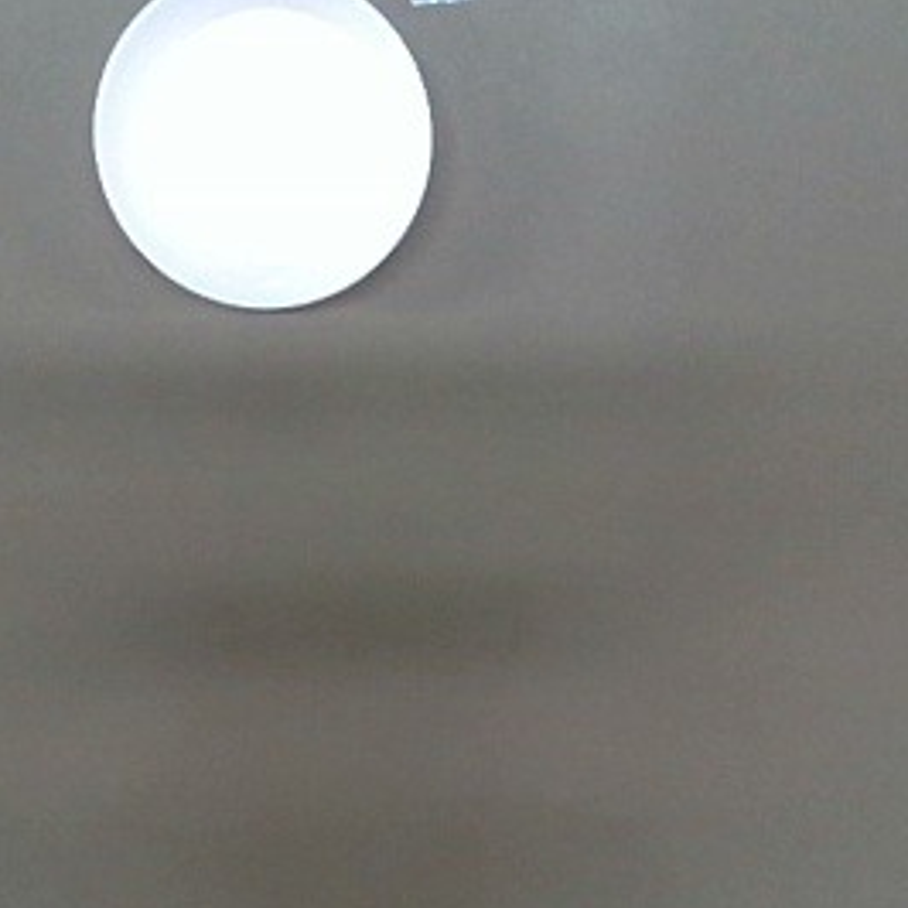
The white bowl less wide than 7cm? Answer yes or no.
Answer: no
